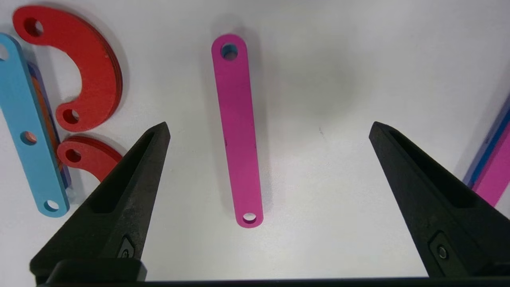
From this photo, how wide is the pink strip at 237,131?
0.020 m.
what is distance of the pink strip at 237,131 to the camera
0.160 m.
